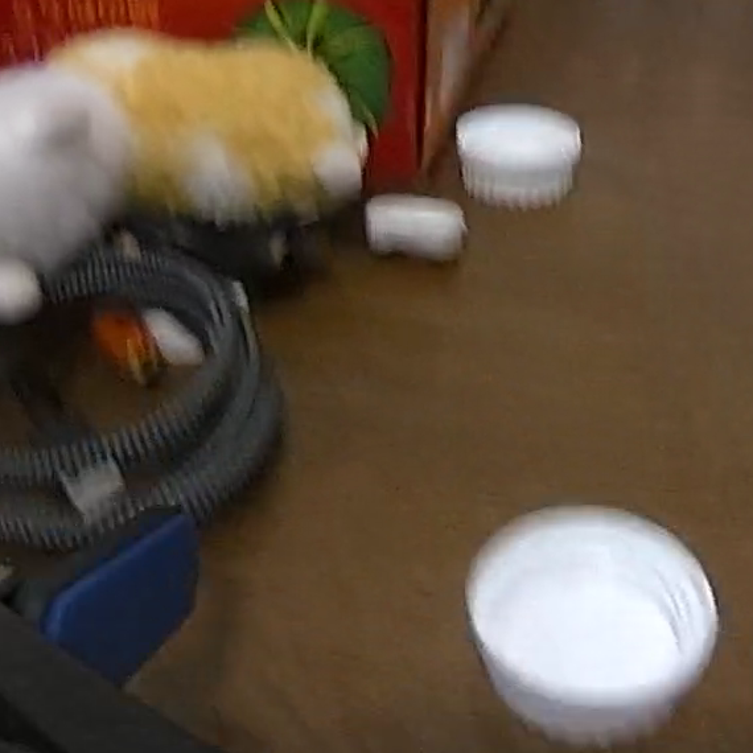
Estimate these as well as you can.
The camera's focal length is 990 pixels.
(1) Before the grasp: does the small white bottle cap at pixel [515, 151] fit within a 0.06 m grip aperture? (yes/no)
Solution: yes
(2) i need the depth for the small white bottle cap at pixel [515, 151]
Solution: 31.3 cm
